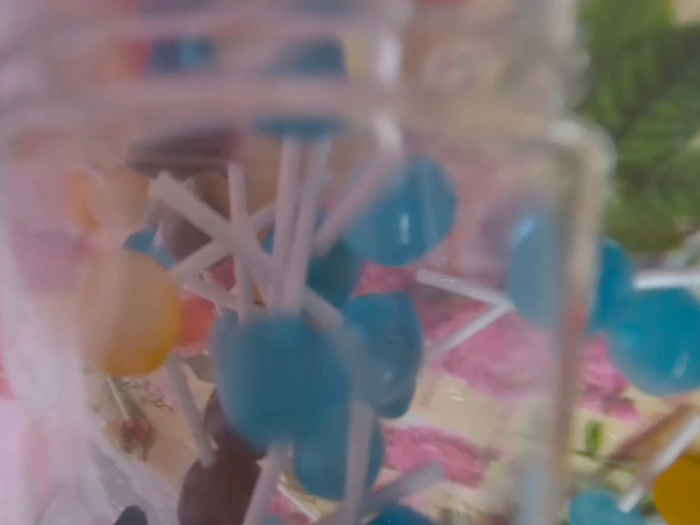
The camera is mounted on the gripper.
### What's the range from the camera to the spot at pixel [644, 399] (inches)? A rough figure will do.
4 in

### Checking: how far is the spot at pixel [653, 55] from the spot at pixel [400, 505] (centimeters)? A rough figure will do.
7 cm

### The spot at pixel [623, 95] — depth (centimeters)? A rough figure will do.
7 cm

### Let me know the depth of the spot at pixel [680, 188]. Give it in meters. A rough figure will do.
0.08 m

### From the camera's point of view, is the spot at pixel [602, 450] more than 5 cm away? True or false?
true

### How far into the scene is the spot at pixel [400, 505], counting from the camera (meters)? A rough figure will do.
0.08 m

